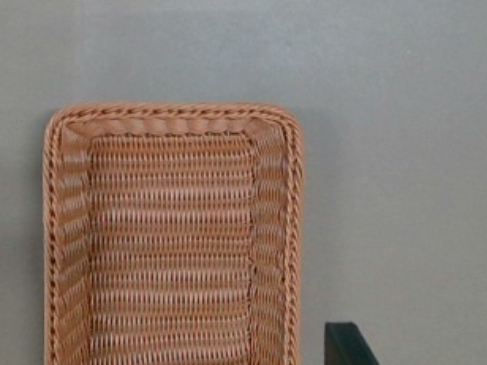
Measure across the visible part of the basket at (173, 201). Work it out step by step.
Physical size ≈ 24.0 cm
Edge pixels: (46, 278), (298, 278)
Apparent size = 298 − 46 = 252 px
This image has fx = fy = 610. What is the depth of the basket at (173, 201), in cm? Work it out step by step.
Depth = focal length × physical size / apparent size = 610 × 24.0 / 252 = 58.1 cm
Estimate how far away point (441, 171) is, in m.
0.650
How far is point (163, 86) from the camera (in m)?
0.632
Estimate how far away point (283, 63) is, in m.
0.636
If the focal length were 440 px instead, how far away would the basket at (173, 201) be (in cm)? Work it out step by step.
Depth = focal length × physical size / apparent size = 440 × 24.0 / 252 = 41.9 cm
